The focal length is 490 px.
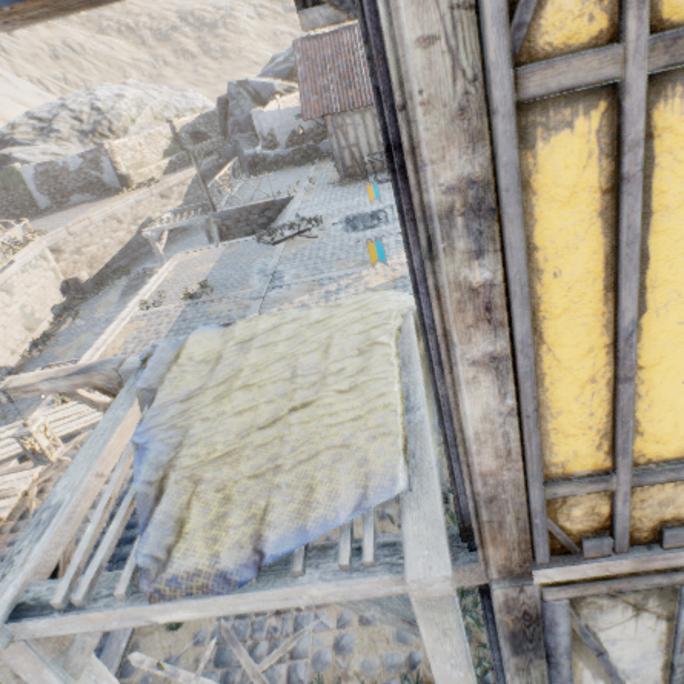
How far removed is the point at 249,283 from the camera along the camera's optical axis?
14590 millimetres

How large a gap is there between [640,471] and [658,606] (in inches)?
42.3

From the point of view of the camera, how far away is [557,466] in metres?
2.26

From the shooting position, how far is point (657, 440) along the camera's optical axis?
214cm

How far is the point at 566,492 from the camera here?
2.30 meters

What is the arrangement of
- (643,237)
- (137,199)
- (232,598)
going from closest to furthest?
(643,237), (232,598), (137,199)

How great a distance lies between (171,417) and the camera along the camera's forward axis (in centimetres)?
442

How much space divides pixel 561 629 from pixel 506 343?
6.29 feet

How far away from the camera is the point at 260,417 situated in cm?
412

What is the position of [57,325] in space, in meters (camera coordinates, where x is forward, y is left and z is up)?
(24.39, 13.64, 0.95)

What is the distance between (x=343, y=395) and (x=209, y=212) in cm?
2167

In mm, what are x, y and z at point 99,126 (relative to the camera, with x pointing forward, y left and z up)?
(37605, 18834, 16867)

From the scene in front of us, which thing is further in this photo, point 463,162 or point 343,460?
point 343,460

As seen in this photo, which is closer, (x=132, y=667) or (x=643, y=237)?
(x=643, y=237)

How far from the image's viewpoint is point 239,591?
3079 millimetres

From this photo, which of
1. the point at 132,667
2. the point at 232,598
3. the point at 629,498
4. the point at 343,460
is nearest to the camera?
the point at 629,498

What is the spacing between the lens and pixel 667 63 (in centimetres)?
131

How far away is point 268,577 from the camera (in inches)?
122

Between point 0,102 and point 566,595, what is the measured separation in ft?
310

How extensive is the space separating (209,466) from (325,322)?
6.31 feet

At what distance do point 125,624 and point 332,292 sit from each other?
32.6ft

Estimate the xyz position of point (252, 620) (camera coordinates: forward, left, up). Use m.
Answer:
(6.17, 1.02, -3.20)

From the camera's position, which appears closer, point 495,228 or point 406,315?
point 495,228
